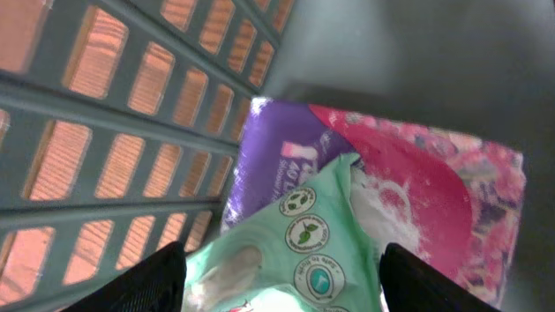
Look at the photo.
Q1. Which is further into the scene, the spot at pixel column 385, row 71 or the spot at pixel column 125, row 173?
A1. the spot at pixel column 385, row 71

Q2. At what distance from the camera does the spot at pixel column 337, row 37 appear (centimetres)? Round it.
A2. 18 cm

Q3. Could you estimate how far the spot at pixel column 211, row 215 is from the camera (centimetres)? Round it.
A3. 18 cm

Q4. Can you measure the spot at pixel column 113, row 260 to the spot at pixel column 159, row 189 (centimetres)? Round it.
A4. 4 cm

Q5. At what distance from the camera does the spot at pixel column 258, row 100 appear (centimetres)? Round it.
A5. 14 cm

